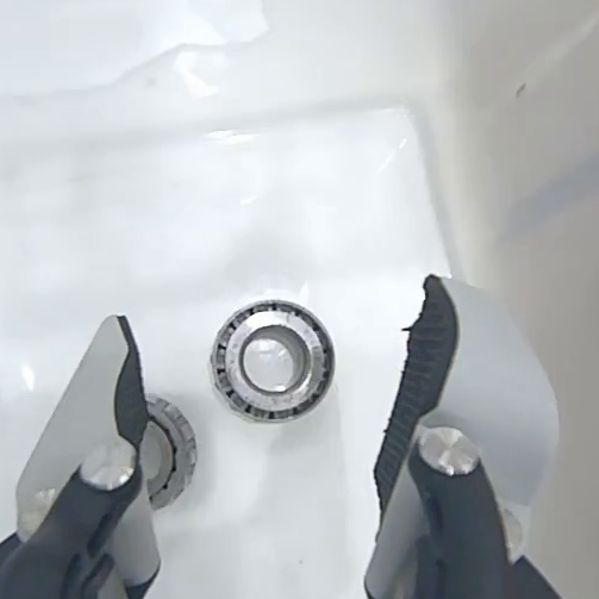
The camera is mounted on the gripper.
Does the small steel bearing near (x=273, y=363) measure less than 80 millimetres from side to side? yep
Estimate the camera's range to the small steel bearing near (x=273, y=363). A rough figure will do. 19 centimetres
